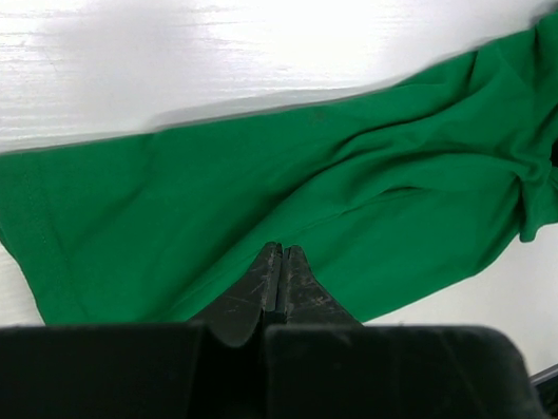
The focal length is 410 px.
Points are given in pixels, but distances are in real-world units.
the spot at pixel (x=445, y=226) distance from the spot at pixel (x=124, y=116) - 25 centimeters
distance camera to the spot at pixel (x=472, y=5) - 27 centimeters
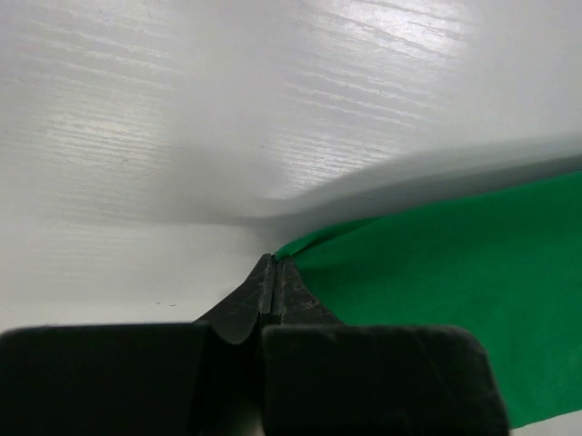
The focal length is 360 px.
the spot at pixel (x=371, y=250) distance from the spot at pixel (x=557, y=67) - 11 centimeters
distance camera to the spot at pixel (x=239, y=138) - 14 centimeters
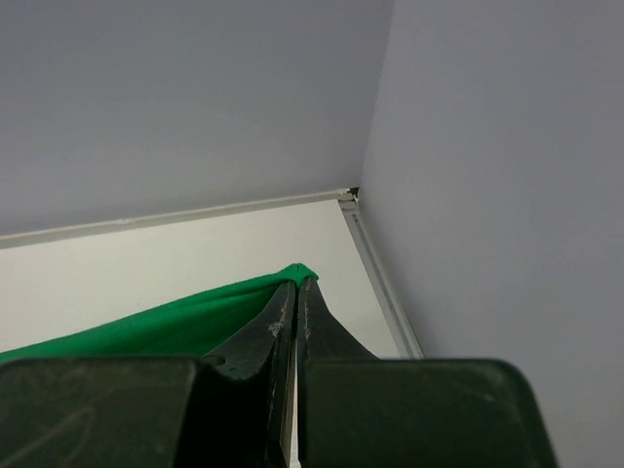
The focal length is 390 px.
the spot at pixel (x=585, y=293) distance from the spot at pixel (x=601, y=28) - 25 centimeters
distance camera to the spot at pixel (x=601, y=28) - 33 centimeters
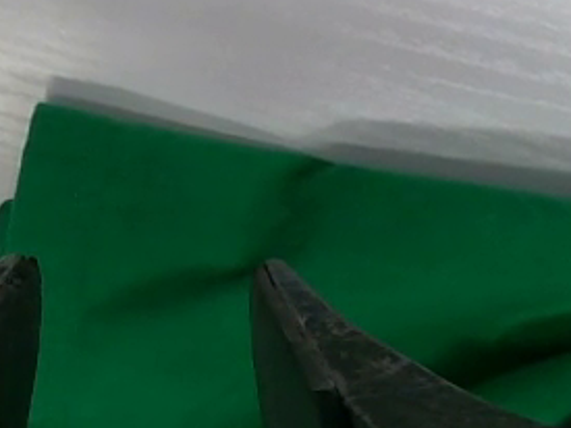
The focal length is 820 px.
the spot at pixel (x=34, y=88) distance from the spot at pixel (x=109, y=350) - 8 centimeters
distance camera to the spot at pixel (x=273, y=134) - 21 centimeters
